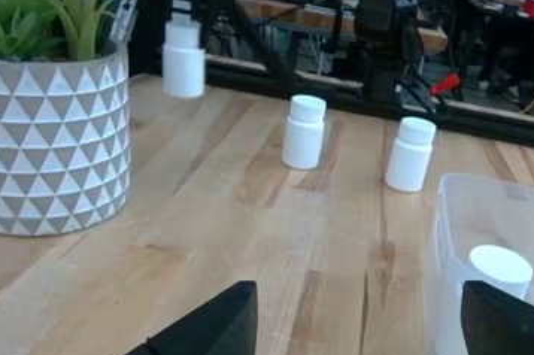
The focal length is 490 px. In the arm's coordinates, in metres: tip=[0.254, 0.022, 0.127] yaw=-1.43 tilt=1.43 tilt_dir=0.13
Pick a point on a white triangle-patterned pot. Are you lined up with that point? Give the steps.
White triangle-patterned pot: at (27, 120)
Where the gripper would land if lowered straight down: below the picture
Offset right in the picture: about -0.196 m
Offset up in the picture: about 0.210 m
Picture right, in the arm's axes = (cos(yaw), sin(yaw)) = (cos(-1.43), sin(-1.43)) = (0.140, -0.990)
Picture up, in the arm's axes = (-sin(yaw), cos(yaw)) = (0.990, 0.140)
Move = offset right * picture right + offset up * picture up = -0.196 * (0.140, -0.990) + 0.210 * (0.990, 0.140) = (0.180, 0.223) m
Goal = tip + move = (0.254, 0.022) + (0.180, 0.223) = (0.434, 0.245) m
Length of the move = sqrt(0.180^2 + 0.223^2) = 0.287 m
Lined up (within 0.02 m)? 0.287 >= 0.02, so no
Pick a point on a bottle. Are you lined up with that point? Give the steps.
Bottle: at (409, 158)
Where the gripper would land if lowered straight down: below the picture
Offset right in the picture: about 0.087 m
Offset up in the picture: about 0.383 m
Picture right, in the arm's axes = (cos(yaw), sin(yaw)) = (cos(-1.43), sin(-1.43)) = (0.140, -0.990)
Picture up, in the arm's axes = (-sin(yaw), cos(yaw)) = (0.990, 0.140)
Move = offset right * picture right + offset up * picture up = 0.087 * (0.140, -0.990) + 0.383 * (0.990, 0.140) = (0.391, -0.033) m
Goal = tip + move = (0.254, 0.022) + (0.391, -0.033) = (0.645, -0.011) m
Length of the move = sqrt(0.391^2 + (-0.033)^2) = 0.392 m
Lined up (within 0.02 m)? 0.392 >= 0.02, so no
